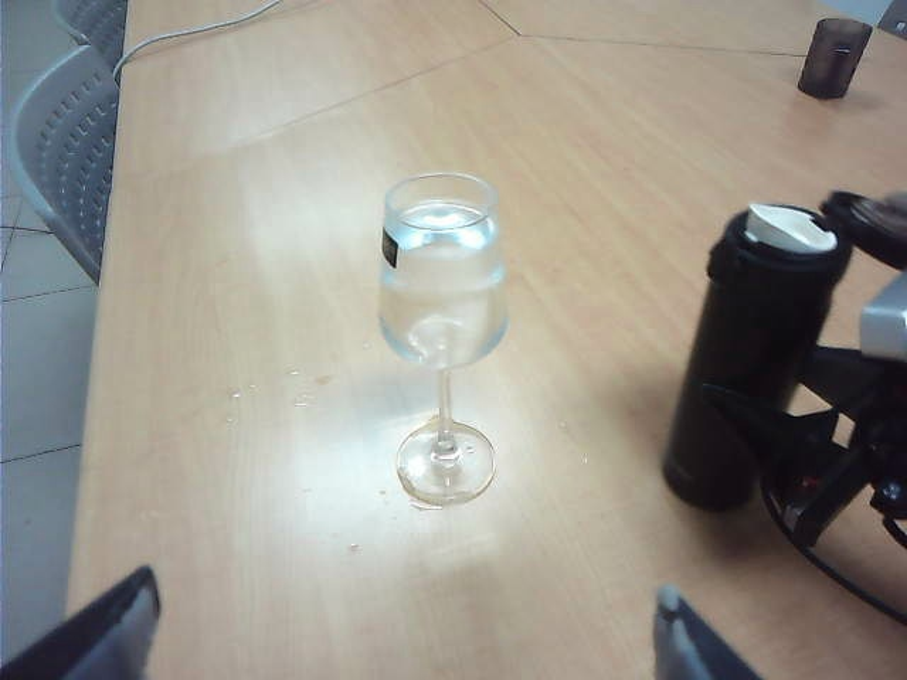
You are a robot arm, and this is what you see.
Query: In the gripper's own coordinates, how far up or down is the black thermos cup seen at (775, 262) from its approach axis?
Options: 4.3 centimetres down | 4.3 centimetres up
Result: 4.3 centimetres down
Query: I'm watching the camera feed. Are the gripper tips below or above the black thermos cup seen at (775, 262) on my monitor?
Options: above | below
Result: below
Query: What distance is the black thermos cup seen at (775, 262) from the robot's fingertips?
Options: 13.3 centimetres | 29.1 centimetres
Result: 29.1 centimetres
